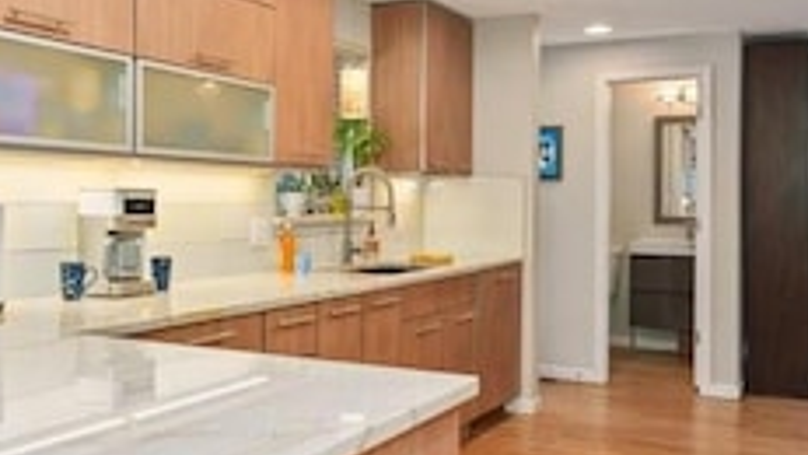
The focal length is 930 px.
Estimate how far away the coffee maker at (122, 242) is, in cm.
309.2
